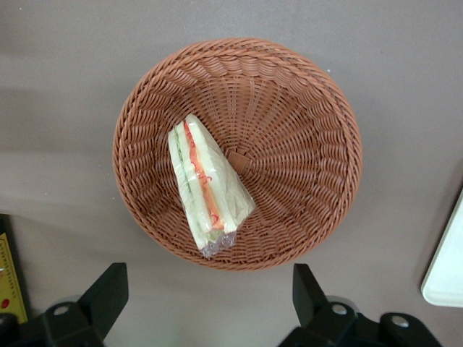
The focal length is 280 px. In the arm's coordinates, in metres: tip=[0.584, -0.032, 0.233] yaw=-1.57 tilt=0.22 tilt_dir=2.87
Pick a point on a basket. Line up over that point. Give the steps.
Basket: pixel (304, 144)
Spot straight below the gripper: (230, 168)
Gap right in the picture ≈ 0.091 m
Gap up in the picture ≈ 0.016 m
Picture right, in the arm's axes = (cos(yaw), sin(yaw)) = (cos(-1.57), sin(-1.57)) = (0.001, -1.000)
Picture up, in the arm's axes = (-sin(yaw), cos(yaw)) = (1.000, 0.001)
Move = gap right · picture right + gap up · picture up = 0.091 · (0.001, -1.000) + 0.016 · (1.000, 0.001) = (0.016, -0.091) m
New position = tip + move = (0.584, -0.032) + (0.016, -0.091) = (0.600, -0.123) m
Distance to move = √(0.016² + (-0.091)²) = 0.092 m
Lined up before moving (within 0.02 m)? 0.092 ≥ 0.02, so no
